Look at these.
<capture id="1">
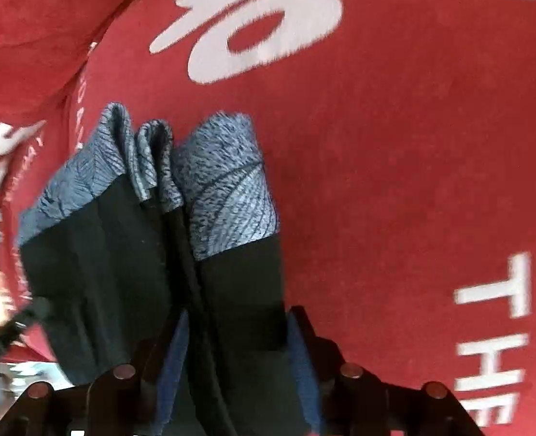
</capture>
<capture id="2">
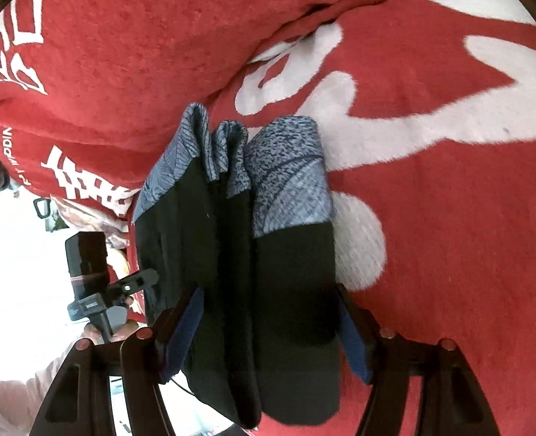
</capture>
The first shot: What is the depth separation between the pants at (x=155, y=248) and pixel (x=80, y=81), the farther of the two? roughly 0.192 m
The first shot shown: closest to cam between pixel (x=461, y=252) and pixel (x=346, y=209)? pixel (x=461, y=252)
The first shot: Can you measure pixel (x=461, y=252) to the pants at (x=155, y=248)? roughly 0.138 m
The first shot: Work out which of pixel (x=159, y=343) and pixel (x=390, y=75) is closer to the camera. pixel (x=159, y=343)
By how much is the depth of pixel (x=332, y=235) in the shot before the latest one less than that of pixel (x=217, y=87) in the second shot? 0.051 m
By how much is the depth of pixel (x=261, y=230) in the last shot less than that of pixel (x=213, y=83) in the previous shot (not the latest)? 0.067 m
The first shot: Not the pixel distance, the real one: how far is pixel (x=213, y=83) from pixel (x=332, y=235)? roughly 0.125 m
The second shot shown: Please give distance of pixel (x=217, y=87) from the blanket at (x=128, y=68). roughly 0.095 m
